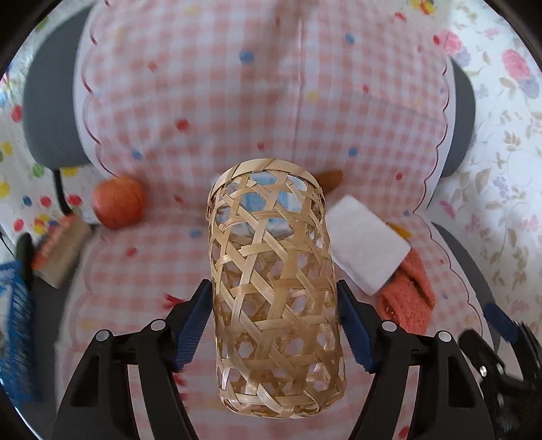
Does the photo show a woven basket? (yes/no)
Yes
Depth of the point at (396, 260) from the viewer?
194 millimeters
